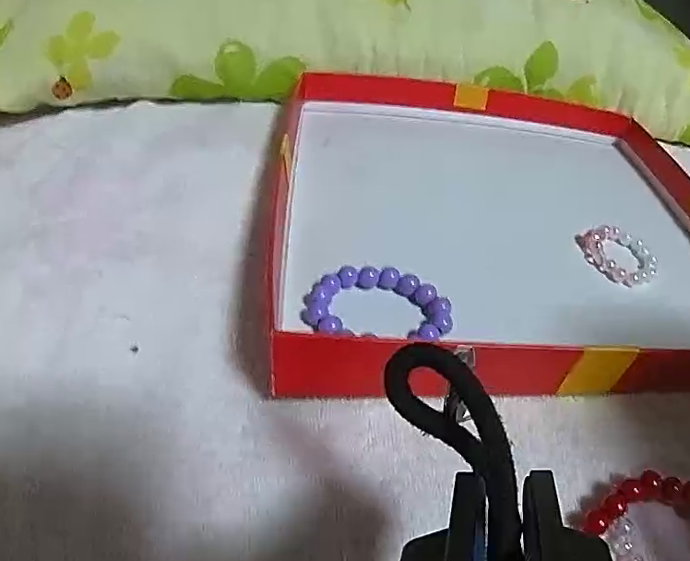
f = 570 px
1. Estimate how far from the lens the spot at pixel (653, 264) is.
28.6 centimetres
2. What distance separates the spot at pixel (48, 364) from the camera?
21.1 centimetres
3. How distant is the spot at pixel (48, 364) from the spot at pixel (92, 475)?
5.9 centimetres
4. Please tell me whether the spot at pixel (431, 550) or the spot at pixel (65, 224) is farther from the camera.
the spot at pixel (65, 224)
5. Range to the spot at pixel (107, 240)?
27.3 centimetres
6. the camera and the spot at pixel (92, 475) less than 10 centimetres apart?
no
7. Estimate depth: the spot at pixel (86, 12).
36.7 centimetres
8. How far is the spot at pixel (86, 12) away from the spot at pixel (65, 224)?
19.7 centimetres
